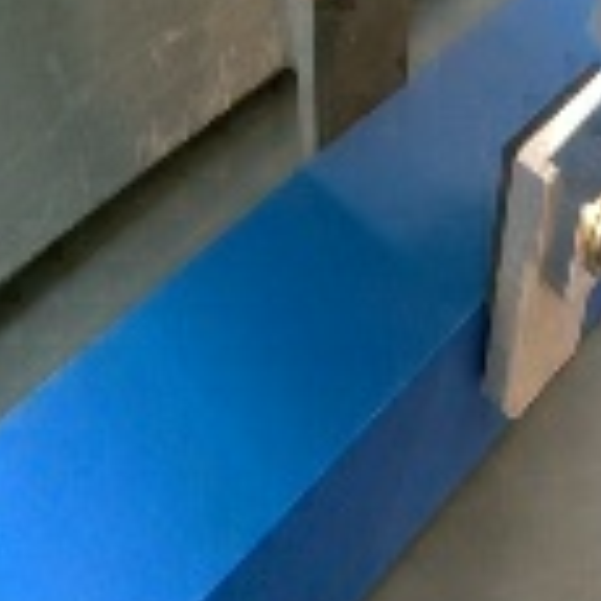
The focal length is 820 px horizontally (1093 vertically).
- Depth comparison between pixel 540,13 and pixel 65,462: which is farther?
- Pixel 540,13.
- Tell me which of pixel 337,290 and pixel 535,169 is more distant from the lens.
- Pixel 337,290.
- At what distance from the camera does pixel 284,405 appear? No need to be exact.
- 6 inches.
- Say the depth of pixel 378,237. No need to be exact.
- 6 inches.
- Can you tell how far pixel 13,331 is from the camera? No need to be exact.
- 7 inches.
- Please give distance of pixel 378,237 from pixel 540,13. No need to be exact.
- 3 inches.
